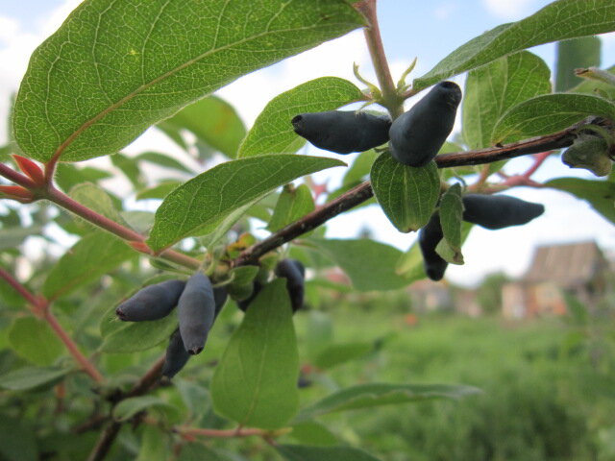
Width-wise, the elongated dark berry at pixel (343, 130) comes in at 1 cm.
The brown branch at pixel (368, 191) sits 21 cm from the camera.
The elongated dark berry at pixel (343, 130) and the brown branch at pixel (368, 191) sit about 3 cm from each other.
